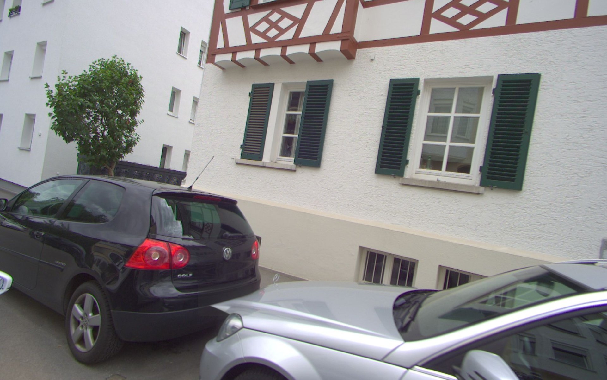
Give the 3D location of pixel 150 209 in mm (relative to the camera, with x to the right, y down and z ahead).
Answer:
(-1322, 88, 2671)

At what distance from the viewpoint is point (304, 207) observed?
19.6ft

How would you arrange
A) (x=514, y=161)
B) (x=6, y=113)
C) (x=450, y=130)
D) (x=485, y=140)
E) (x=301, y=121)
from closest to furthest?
(x=514, y=161) → (x=485, y=140) → (x=450, y=130) → (x=301, y=121) → (x=6, y=113)

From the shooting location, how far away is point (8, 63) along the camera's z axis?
14.2 metres

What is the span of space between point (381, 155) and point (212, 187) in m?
3.99

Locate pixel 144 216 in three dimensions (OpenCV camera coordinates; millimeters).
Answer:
(-1321, 143, 2565)

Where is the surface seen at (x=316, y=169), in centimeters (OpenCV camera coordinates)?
(23, -53, 590)

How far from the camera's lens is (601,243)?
3.83 meters

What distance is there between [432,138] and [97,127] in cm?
1013

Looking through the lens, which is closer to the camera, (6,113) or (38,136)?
(38,136)

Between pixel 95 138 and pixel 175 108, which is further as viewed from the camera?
pixel 175 108

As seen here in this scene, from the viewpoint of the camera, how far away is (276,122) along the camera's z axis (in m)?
6.50

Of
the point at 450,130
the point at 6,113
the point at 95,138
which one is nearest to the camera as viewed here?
the point at 450,130

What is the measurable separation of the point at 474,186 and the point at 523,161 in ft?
2.17

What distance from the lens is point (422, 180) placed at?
4929 millimetres

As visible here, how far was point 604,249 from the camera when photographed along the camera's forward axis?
383 cm

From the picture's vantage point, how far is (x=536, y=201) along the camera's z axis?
4.19 meters

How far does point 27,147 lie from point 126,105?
19.8 feet

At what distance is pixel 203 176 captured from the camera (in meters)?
7.39

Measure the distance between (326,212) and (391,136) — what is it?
1697mm

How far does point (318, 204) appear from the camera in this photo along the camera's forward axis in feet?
19.2

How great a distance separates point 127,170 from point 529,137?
487 inches

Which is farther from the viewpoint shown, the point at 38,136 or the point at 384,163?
the point at 38,136
